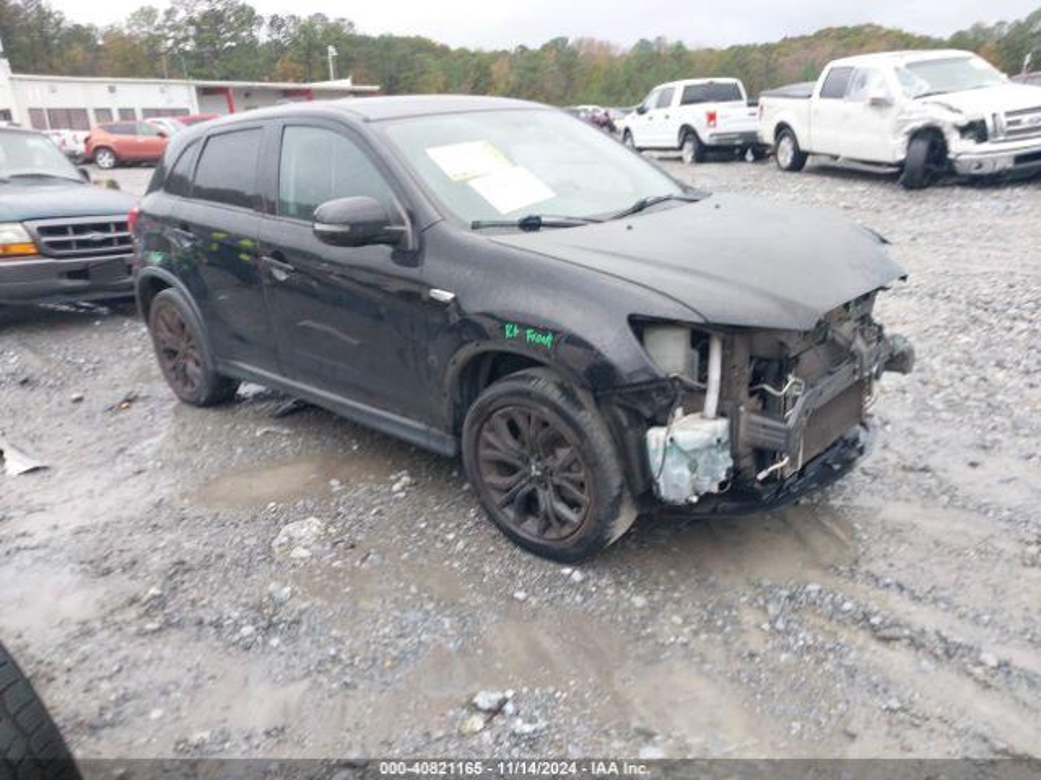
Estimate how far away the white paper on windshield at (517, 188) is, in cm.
391.4
